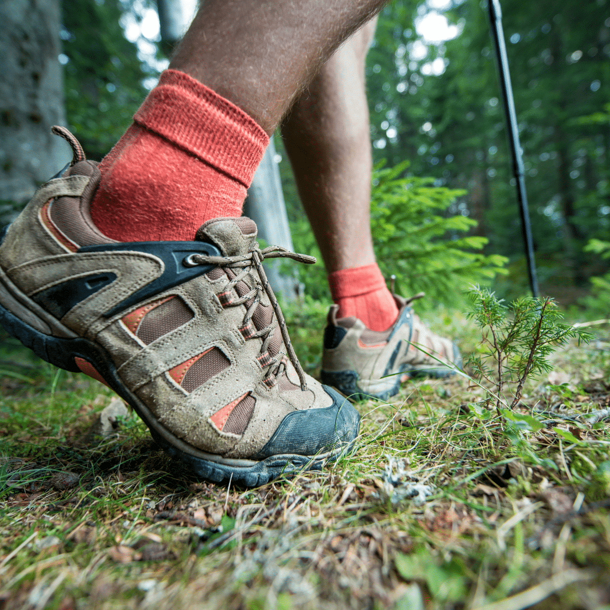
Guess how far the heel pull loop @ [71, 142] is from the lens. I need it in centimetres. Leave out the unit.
35.0
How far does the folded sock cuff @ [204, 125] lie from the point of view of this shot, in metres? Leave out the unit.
0.323
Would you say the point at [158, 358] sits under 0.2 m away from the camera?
No
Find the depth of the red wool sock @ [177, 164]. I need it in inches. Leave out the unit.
12.9
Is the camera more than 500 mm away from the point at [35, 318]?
No
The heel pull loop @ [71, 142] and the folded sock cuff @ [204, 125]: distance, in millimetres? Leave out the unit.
117
